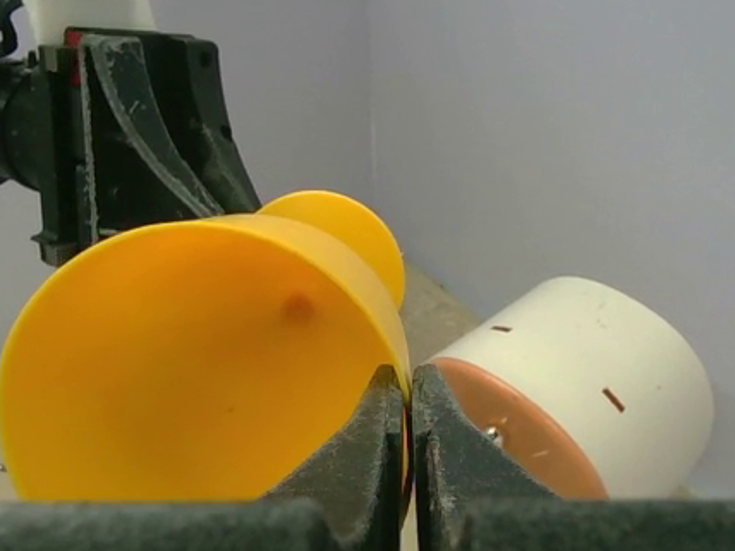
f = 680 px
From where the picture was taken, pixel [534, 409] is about 49.7 cm away.
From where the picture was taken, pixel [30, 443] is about 14.0 cm away.
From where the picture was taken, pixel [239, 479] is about 17.7 cm away.
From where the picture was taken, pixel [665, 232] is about 64.3 cm away.
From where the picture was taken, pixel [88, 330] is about 14.8 cm away.
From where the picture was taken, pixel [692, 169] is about 59.2 cm away.
